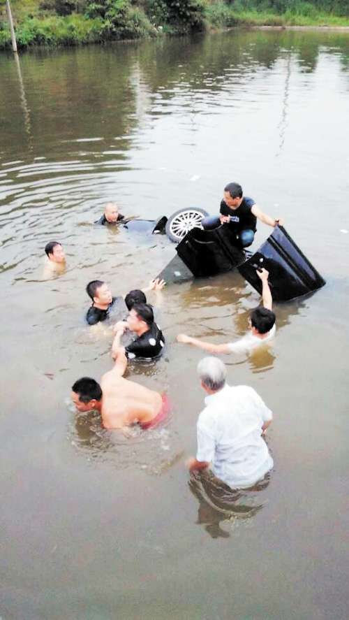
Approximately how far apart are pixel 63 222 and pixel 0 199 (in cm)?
196

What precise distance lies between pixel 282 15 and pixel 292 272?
57366 millimetres

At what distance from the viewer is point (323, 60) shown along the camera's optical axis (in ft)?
88.1

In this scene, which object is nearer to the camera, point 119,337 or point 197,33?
point 119,337

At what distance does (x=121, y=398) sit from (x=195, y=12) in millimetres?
51299

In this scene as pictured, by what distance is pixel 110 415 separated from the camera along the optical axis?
14.5 feet

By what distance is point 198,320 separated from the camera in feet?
21.0

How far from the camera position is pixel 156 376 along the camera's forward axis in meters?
5.44

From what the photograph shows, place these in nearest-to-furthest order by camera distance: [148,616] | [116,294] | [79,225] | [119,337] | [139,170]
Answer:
[148,616], [119,337], [116,294], [79,225], [139,170]

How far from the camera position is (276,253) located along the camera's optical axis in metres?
6.09

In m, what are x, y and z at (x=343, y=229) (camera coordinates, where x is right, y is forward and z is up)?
(3.08, 8.57, 1.47)

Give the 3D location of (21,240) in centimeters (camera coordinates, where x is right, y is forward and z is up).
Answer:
(-284, 867, 128)

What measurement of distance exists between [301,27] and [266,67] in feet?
95.8

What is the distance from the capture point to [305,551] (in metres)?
3.46

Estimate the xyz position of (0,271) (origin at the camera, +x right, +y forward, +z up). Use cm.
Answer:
(-286, 770, 63)

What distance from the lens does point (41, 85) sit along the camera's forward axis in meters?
21.3

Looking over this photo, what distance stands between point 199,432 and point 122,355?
6.71 ft

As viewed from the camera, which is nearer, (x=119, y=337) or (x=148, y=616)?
(x=148, y=616)

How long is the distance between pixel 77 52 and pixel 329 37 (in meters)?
21.6

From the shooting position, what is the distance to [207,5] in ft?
163

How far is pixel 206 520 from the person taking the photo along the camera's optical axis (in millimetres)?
3736

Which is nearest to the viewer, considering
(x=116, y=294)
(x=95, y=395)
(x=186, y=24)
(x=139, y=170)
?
(x=95, y=395)

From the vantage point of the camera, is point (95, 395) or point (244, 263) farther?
point (244, 263)
